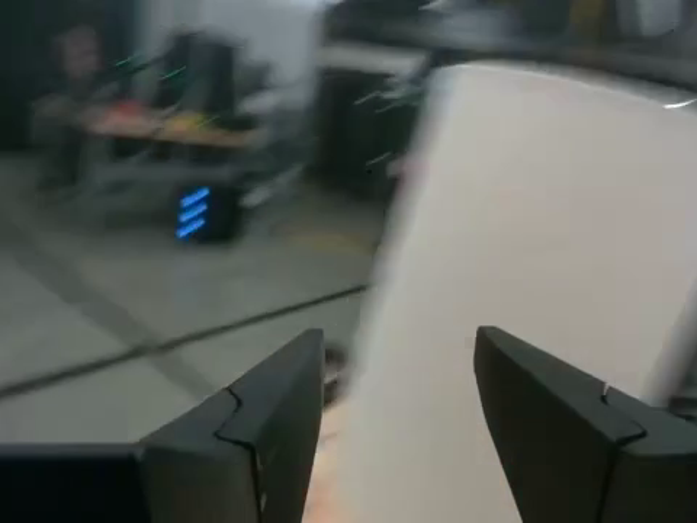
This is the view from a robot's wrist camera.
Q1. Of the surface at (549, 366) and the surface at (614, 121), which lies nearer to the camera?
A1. surface at (549, 366)

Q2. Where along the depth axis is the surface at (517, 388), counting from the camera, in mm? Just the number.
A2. 82

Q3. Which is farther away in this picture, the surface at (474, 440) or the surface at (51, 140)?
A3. surface at (51, 140)

